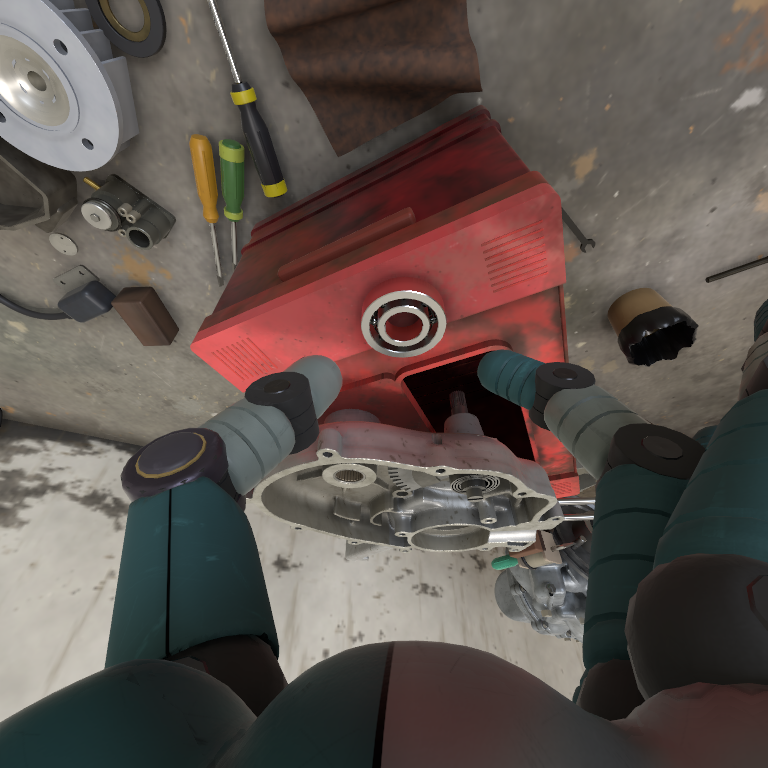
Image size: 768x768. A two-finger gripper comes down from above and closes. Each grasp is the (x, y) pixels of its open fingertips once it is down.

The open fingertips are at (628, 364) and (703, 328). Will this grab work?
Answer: No

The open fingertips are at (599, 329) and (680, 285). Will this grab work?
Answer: No

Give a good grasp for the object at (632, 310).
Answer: [[614, 349], [691, 308]]

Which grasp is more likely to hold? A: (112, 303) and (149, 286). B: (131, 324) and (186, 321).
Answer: B

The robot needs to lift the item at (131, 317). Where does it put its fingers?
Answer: [[106, 287], [166, 291]]

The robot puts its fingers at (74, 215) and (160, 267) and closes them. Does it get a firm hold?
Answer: No

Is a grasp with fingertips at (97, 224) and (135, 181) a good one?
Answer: Yes

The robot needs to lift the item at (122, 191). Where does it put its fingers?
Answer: [[96, 173], [167, 248]]

